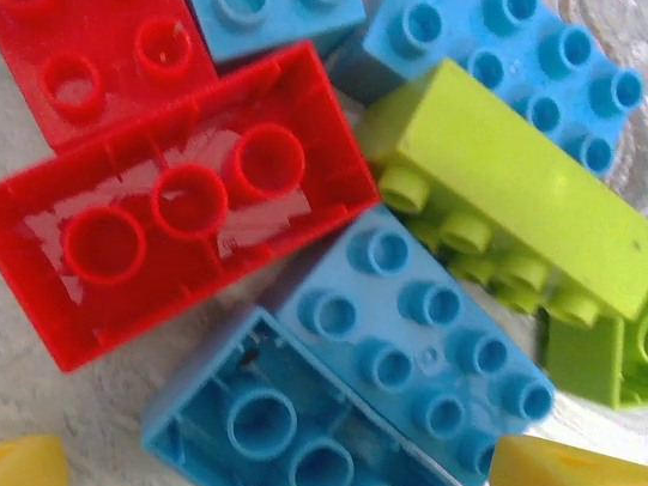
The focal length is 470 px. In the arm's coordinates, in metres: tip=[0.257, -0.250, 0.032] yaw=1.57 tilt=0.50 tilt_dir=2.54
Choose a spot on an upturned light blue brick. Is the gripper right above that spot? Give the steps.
Upturned light blue brick: pixel (300, 456)
Where the gripper would land: (277, 461)
Gap right in the picture ≈ 0.003 m
Gap up in the picture ≈ 0.003 m
Picture right, in the arm's axes = (cos(yaw), sin(yaw)) = (cos(1.57), sin(1.57)) = (0.001, 1.000)
Picture up, in the arm's axes = (-sin(yaw), cos(yaw)) = (-1.000, 0.001)
Move = gap right × picture right + gap up × picture up = 0.003 × (0.001, 1.000) + 0.003 × (-1.000, 0.001) = (-0.003, 0.003) m
Goal = tip + move = (0.257, -0.250) + (-0.003, 0.003) = (0.254, -0.247) m
Distance to move = √((-0.003)² + 0.003²) = 0.004 m
Lined up (within 0.02 m)? 0.004 < 0.02, so yes
